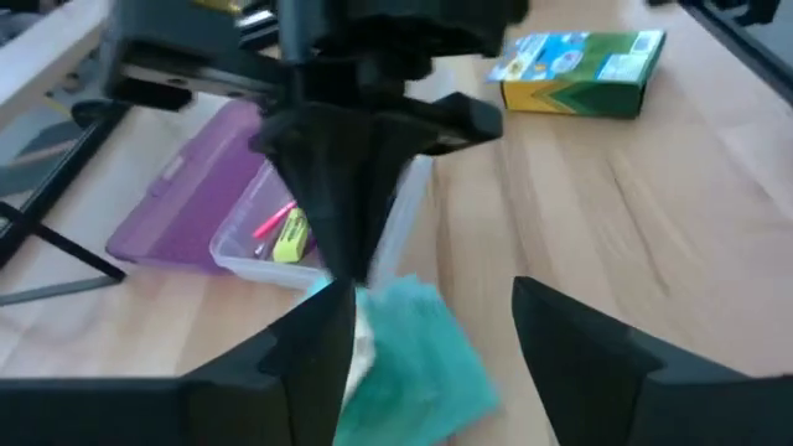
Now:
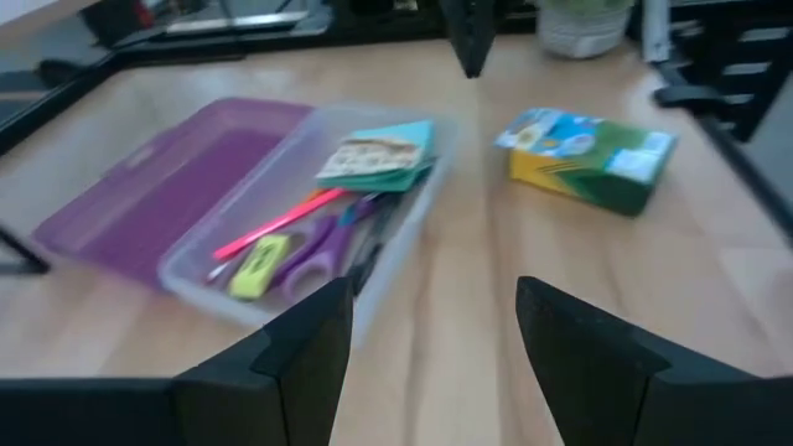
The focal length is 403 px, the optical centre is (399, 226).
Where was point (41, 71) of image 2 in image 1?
[73, 115]
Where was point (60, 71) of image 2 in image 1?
[90, 109]
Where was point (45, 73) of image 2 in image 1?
[77, 116]
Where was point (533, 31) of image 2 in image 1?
out of view
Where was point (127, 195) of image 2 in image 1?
[171, 202]
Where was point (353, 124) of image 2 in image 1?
hidden
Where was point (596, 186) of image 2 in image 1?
[590, 98]
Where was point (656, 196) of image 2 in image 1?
[652, 93]
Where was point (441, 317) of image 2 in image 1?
[462, 245]
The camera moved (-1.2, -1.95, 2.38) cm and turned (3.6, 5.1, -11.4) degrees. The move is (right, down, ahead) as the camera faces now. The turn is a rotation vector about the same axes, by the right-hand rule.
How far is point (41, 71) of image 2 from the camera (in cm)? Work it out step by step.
Same point in image 1: (73, 115)
Lens distortion: small
Without the rotation = (73, 115) rotated by (-3.6, -5.1, 11.4) degrees = (46, 65)
Parallax in y = 65 − 71 = -6 px, too small to triangulate
Estimated depth ≈ 57.3 cm
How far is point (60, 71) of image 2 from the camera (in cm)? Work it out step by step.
Same point in image 1: (90, 109)
Lens distortion: small
Without the rotation = (90, 109) rotated by (-3.6, -5.1, 11.4) degrees = (66, 63)
Parallax in y = 63 − 71 = -8 px, too small to triangulate
Estimated depth ≈ 56.9 cm
